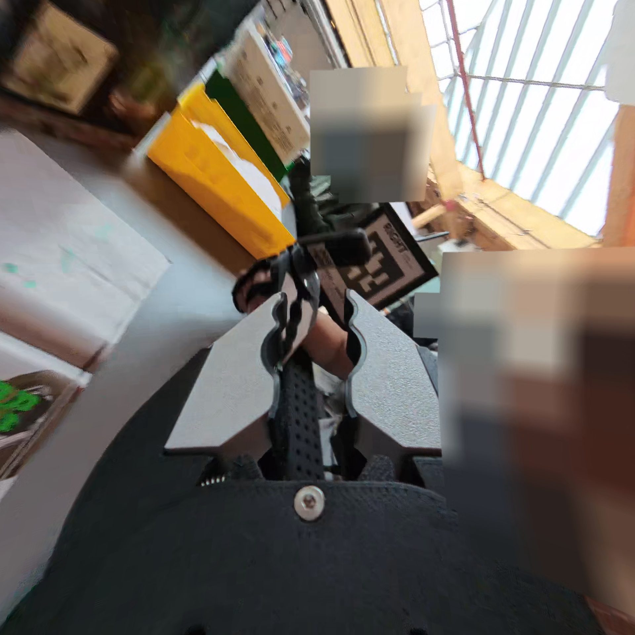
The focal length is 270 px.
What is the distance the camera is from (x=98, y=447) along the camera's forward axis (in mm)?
203

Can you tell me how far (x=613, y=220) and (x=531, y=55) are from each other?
4.487 m

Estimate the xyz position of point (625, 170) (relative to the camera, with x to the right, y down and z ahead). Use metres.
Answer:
(2.727, -1.305, 2.361)

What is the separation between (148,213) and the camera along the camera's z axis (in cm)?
37.1

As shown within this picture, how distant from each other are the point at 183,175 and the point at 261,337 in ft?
1.567

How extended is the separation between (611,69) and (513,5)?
5746 millimetres

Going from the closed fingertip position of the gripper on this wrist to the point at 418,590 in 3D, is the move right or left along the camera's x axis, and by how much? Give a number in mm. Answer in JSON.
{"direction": "right", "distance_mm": 16}

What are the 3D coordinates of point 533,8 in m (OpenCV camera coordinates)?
(3.835, -5.482, 4.720)

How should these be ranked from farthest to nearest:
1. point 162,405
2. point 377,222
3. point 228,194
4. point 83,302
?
point 377,222
point 228,194
point 83,302
point 162,405

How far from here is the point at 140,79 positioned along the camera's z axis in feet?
1.004

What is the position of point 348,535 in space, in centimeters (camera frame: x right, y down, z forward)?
(0.5, 3.8, 4.6)

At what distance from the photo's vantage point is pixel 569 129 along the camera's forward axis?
478.6cm

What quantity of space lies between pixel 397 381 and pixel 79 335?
264 millimetres

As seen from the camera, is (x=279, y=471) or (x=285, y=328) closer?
(x=285, y=328)

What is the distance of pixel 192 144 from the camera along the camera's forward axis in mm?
417

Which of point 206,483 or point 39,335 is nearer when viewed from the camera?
point 206,483

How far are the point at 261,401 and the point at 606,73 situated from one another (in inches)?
116.02

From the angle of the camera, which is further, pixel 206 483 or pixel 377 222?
pixel 377 222

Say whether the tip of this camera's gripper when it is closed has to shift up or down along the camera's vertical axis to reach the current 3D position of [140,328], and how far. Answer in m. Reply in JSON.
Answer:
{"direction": "down", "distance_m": 0.026}

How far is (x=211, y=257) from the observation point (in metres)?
0.453

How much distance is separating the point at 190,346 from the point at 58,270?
13.9 centimetres

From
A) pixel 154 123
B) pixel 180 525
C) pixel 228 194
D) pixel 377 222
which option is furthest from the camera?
pixel 377 222

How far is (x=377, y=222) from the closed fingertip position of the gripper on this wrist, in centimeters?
65.4

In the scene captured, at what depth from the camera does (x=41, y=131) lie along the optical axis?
286mm

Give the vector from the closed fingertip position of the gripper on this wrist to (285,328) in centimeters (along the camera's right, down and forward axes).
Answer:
(-3.4, 2.7, 13.6)

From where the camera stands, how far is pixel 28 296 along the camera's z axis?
0.671 feet

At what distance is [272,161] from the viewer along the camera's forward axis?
2.444 feet
